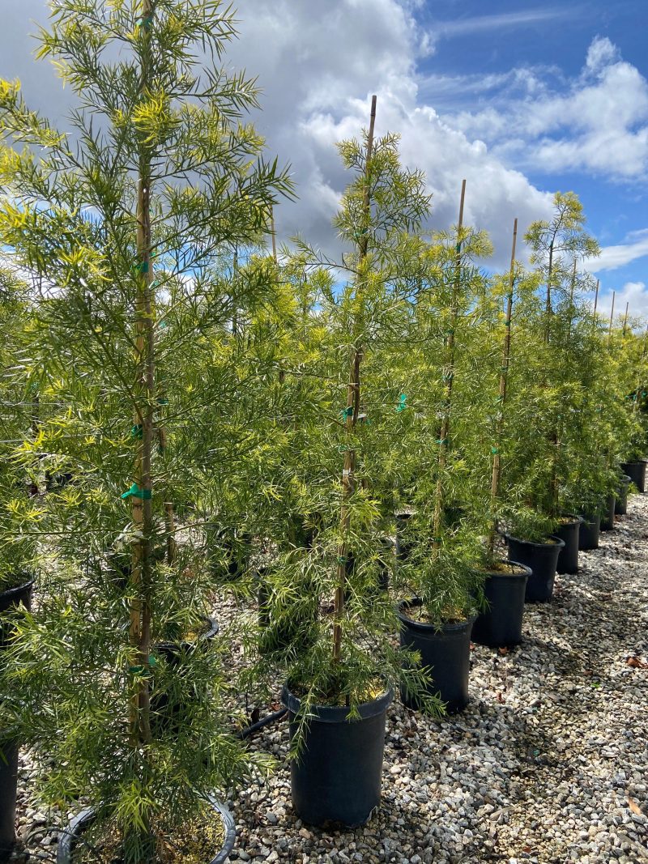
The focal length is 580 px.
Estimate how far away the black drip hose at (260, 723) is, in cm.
302.1
